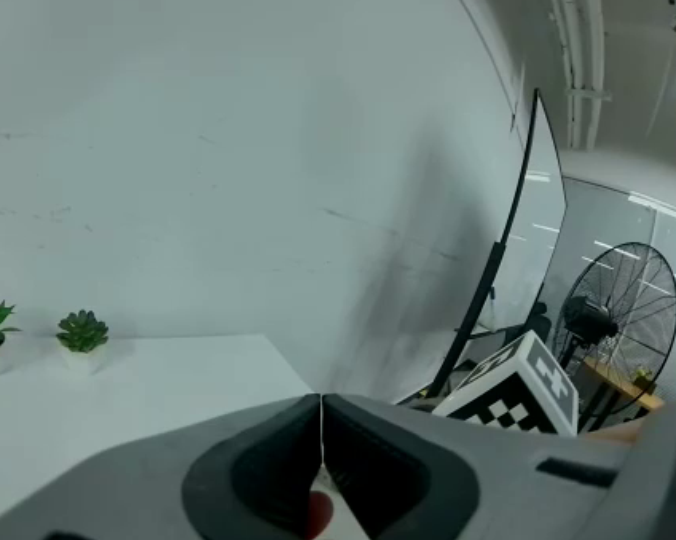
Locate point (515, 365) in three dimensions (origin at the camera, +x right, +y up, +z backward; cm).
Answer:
(10.2, -5.3, -11.6)

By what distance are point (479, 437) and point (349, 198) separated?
2.049 feet

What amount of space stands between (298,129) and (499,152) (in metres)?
1.44

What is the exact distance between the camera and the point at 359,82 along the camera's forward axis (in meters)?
0.54

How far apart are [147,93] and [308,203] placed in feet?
1.29

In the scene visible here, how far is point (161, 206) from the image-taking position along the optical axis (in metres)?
0.36

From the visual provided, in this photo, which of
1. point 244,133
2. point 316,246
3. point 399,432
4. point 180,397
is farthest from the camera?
point 316,246

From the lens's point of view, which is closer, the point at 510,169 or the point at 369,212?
the point at 369,212

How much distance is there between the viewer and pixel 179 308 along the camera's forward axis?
0.43 m

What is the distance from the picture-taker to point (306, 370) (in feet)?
2.46

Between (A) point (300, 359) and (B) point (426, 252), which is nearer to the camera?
(A) point (300, 359)

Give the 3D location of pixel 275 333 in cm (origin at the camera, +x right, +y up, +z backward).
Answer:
(-16.7, -17.1, -61.4)

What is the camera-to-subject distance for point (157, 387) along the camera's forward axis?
271 millimetres

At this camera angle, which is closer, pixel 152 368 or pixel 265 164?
pixel 152 368

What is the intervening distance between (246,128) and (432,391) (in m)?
0.94

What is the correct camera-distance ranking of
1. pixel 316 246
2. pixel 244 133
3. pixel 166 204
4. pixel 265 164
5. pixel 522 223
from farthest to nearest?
pixel 522 223 → pixel 316 246 → pixel 265 164 → pixel 244 133 → pixel 166 204

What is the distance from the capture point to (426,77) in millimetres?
686

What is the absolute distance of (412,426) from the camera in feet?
0.25

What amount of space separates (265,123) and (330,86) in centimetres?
19.7

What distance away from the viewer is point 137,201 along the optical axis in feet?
1.08

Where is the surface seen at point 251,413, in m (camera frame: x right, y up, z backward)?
(-0.033, -0.056, -0.080)

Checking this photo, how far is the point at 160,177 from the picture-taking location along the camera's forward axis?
13.44 inches

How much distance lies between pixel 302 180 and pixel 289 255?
0.18m
